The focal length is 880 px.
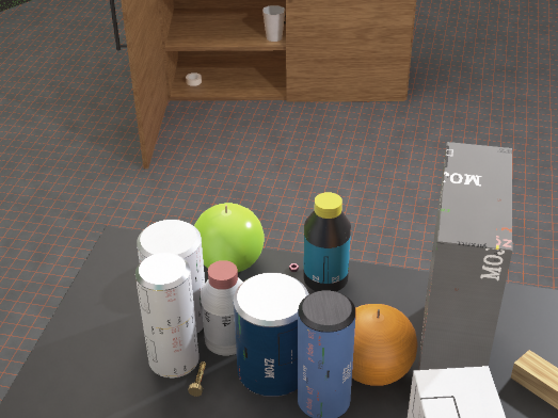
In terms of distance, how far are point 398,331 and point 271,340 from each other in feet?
0.42

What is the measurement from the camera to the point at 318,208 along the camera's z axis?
0.95 meters

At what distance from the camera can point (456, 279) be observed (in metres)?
0.75

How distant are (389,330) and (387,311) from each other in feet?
0.08

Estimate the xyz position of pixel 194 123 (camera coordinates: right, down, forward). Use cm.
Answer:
(-25.0, -25.4, 260.0)

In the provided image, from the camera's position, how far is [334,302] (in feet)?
2.63

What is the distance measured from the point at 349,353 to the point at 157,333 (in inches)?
7.58

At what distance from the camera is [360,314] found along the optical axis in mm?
874

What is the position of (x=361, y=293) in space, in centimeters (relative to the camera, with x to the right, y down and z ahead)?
(9.4, 9.7, 100.4)

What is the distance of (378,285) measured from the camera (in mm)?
1015

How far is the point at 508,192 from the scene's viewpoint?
78.4 centimetres

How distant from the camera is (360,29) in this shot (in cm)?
253.0

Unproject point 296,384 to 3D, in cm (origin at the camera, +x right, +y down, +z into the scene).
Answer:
(1.7, 17.8, 88.2)

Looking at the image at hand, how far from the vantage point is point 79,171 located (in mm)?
2416

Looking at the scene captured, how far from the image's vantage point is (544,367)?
88.5cm
